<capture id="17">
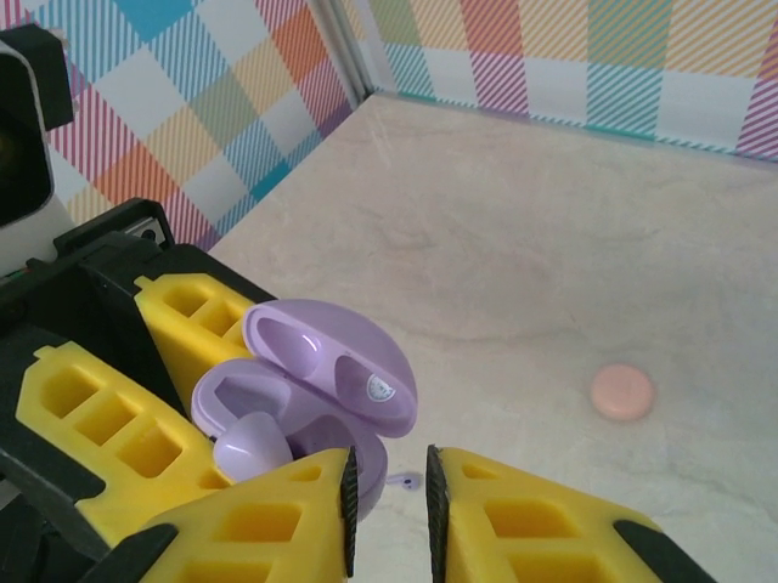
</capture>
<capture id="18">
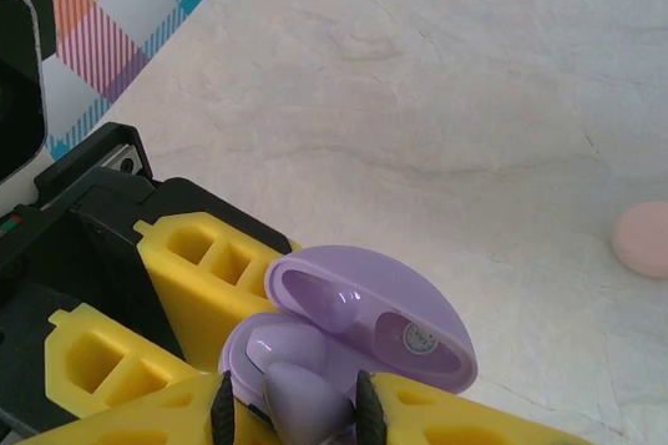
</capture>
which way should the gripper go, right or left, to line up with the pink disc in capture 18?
right

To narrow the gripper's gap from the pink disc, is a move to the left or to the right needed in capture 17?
right

